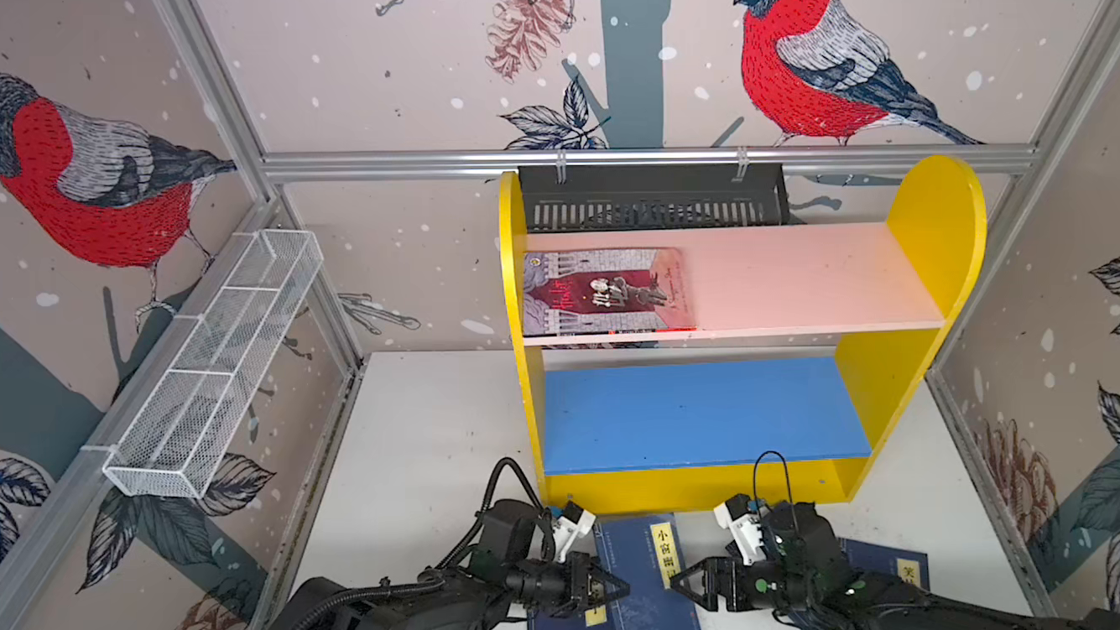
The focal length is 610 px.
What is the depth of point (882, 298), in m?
0.729
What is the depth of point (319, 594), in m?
0.488
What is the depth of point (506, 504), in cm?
76.6
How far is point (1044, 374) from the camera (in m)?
0.935
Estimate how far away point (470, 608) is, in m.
0.639
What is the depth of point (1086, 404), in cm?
83.1
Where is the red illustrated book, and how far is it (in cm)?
(568, 292), 71.9 cm
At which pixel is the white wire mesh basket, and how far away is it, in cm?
(243, 313), 85.7 cm
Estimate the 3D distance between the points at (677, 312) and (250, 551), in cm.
76.1
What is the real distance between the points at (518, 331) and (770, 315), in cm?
28.9
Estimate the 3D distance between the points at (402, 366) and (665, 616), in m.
0.742
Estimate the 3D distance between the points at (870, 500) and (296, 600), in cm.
87.0
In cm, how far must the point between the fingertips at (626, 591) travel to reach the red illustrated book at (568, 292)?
41.2
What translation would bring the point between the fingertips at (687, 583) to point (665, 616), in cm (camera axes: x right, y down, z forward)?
-3.0, 4.5, 0.1
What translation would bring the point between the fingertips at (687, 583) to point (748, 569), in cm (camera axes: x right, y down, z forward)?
6.8, -3.9, -7.2
